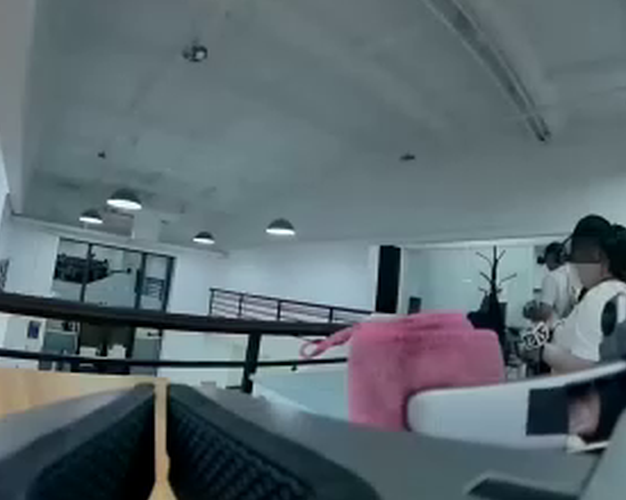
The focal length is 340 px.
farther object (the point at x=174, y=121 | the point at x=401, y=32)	the point at x=174, y=121
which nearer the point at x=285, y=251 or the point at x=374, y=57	the point at x=374, y=57
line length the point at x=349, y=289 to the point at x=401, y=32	15 feet
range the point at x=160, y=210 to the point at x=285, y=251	9 feet
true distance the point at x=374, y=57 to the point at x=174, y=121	9 feet
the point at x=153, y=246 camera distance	21 feet
